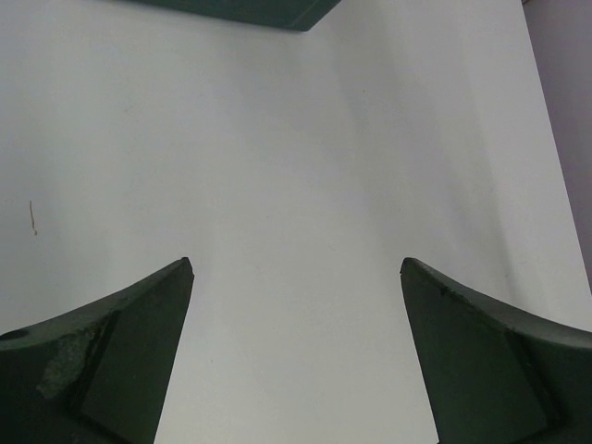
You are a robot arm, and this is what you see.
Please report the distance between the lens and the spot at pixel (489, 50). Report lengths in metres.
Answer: 0.641 metres
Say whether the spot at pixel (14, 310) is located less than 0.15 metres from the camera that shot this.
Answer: no
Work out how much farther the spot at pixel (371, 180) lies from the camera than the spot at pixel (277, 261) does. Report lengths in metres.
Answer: 0.081 metres
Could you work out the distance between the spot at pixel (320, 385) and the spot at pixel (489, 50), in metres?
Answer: 0.636 metres
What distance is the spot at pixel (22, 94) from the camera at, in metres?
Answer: 0.274 metres
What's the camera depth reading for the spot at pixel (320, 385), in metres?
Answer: 0.366 metres
